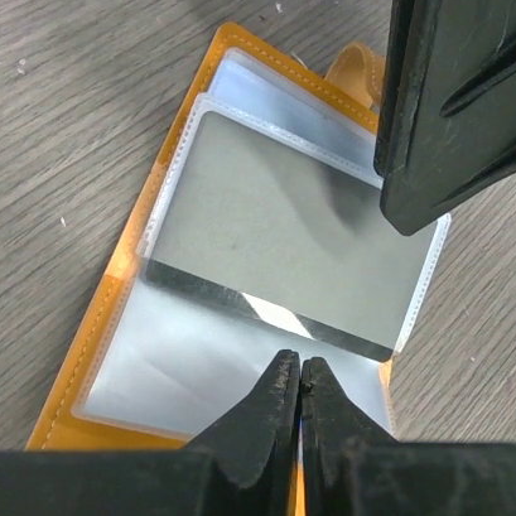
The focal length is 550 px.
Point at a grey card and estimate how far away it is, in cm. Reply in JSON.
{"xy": [275, 231], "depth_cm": 17.2}
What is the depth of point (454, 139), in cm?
13.6
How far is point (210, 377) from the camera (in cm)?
16.3
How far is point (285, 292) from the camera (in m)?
0.173
